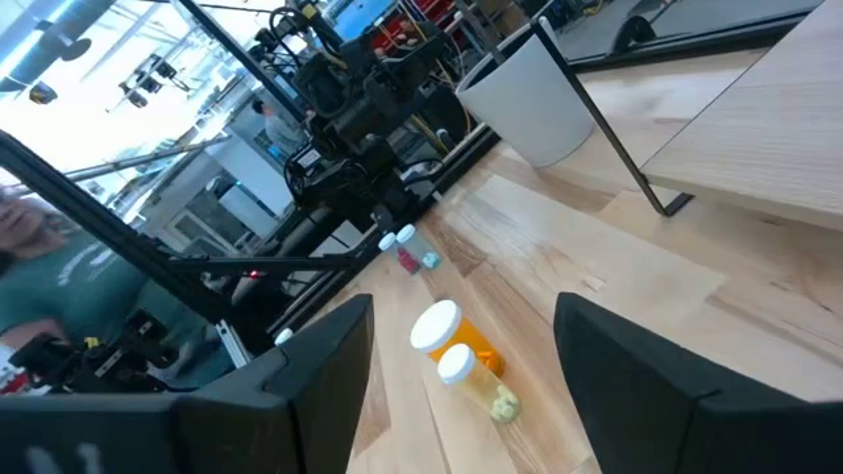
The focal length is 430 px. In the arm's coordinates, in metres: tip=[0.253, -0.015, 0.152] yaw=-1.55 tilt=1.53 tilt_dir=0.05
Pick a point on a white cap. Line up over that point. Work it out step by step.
White cap: pixel (437, 323)
Spot straight below the gripper: below the picture
Offset right in the picture ≈ -0.082 m
Offset up in the picture ≈ 0.168 m
Picture right, in the arm's axes = (cos(yaw), sin(yaw)) = (cos(-1.55), sin(-1.55)) = (0.021, -1.000)
Picture up, in the arm's axes = (-sin(yaw), cos(yaw)) = (1.000, 0.021)
Move = offset right × picture right + offset up × picture up = -0.082 × (0.021, -1.000) + 0.168 × (1.000, 0.021) = (0.166, 0.086) m
New position = tip + move = (0.253, -0.015) + (0.166, 0.086) = (0.419, 0.071) m
Distance to move = √(0.166² + 0.086²) = 0.187 m
Lined up to begin with (within 0.02 m)? 0.187 ≥ 0.02, so no
